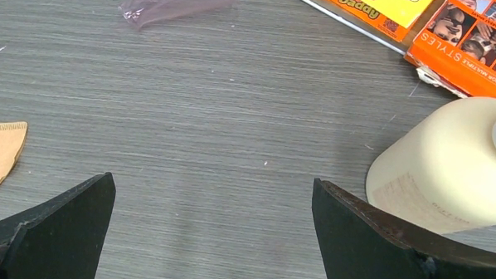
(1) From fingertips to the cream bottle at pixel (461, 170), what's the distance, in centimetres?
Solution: The fingertips are 14.9 cm from the cream bottle at pixel (461, 170).
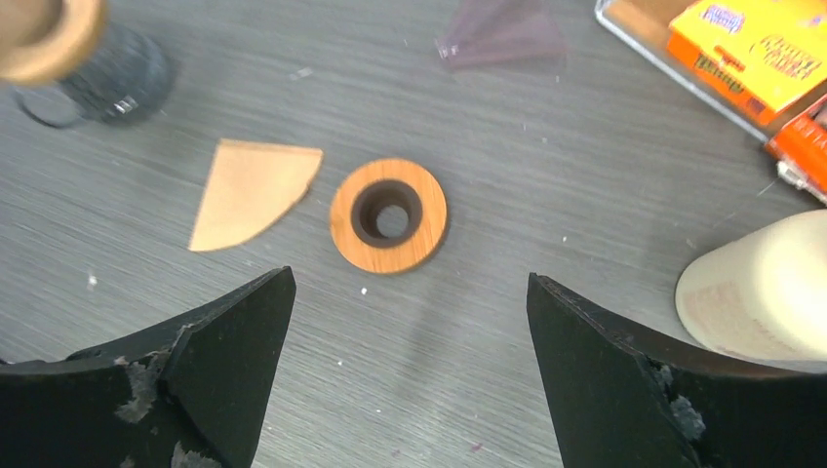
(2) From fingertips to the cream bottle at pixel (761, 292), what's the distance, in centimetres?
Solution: The fingertips are 19.7 cm from the cream bottle at pixel (761, 292).
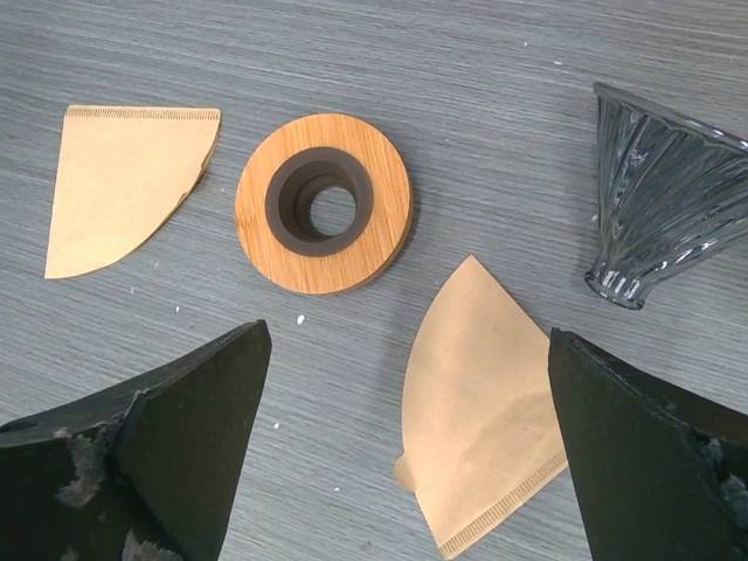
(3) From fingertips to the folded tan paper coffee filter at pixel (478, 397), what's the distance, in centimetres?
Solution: The fingertips are 13.4 cm from the folded tan paper coffee filter at pixel (478, 397).
